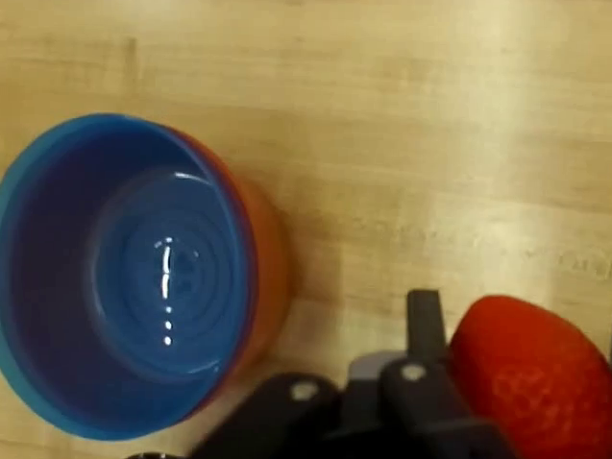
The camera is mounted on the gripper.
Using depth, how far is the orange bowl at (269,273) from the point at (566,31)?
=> 0.14 meters
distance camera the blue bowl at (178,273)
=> 0.31 meters
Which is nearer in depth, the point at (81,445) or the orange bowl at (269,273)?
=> the orange bowl at (269,273)
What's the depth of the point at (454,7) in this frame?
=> 0.28 meters
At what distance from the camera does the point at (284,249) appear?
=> 0.30 meters
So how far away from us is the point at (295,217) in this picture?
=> 0.31 meters
